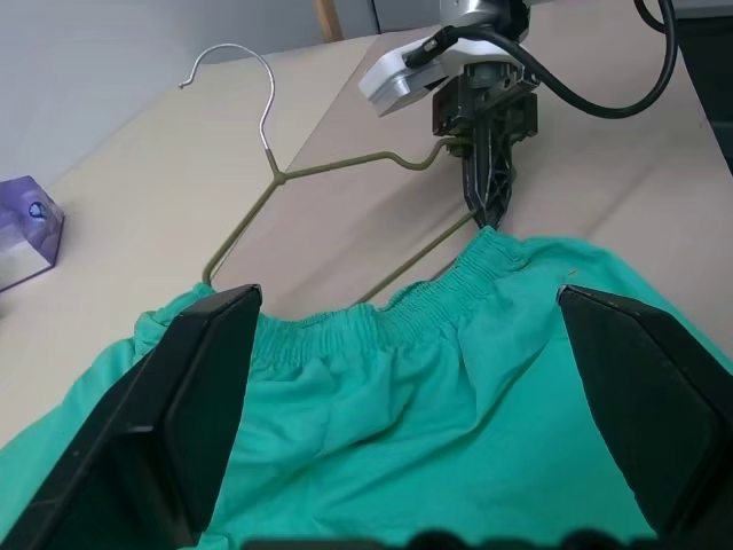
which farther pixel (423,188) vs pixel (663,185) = Pixel (423,188).
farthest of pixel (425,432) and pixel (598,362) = Pixel (425,432).
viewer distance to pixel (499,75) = 284 millimeters.
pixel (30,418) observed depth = 321 millimeters.
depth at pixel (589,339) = 91 millimeters.
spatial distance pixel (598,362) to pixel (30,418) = 379 millimeters.
